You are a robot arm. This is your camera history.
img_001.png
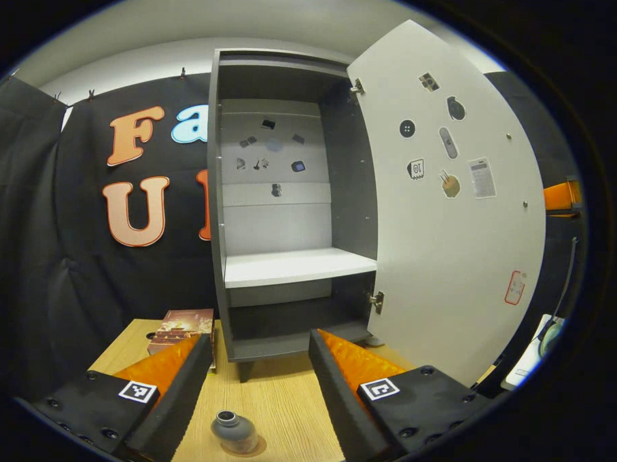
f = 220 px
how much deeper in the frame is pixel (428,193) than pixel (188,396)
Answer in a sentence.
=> With pixel (188,396) set to zero depth, pixel (428,193) sits at 27.8 cm.
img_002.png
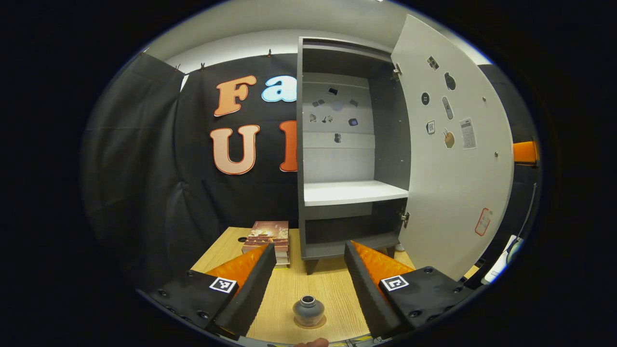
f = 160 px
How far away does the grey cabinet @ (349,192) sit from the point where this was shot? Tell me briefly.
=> The scene depth at the grey cabinet @ (349,192) is 47.8 cm.
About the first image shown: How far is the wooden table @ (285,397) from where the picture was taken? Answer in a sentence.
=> Looking through the camera, the wooden table @ (285,397) is about 37.9 cm away.
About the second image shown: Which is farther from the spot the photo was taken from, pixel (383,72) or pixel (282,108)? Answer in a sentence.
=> As for pixel (383,72) and pixel (282,108), the farther away is pixel (282,108).
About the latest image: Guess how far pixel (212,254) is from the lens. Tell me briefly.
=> The camera sees pixel (212,254) at a depth of 52.1 cm.
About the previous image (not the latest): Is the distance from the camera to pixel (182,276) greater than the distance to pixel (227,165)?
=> Yes.
